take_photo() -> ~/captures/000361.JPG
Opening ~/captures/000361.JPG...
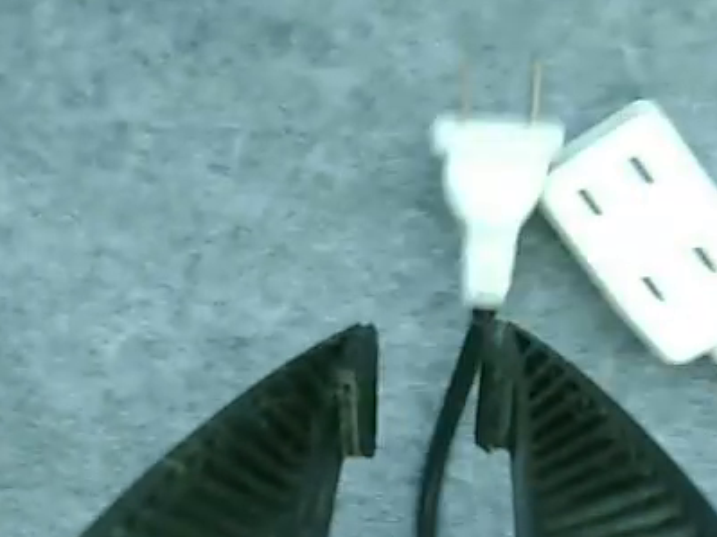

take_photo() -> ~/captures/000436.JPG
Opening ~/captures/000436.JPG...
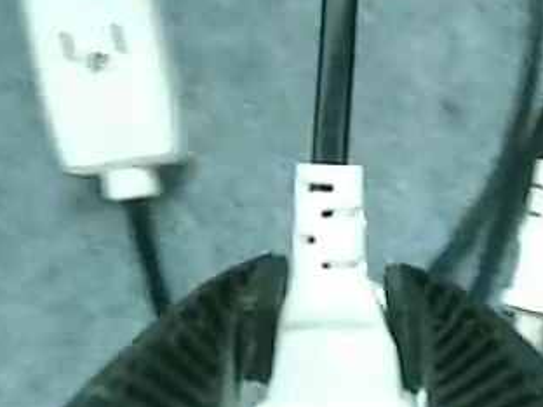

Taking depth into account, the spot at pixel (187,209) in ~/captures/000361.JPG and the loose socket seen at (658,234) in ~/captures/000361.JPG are 11 centimetres apart.
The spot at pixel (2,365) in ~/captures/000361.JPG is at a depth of 21 centimetres.
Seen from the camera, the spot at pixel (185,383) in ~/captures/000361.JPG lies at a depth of 20 centimetres.
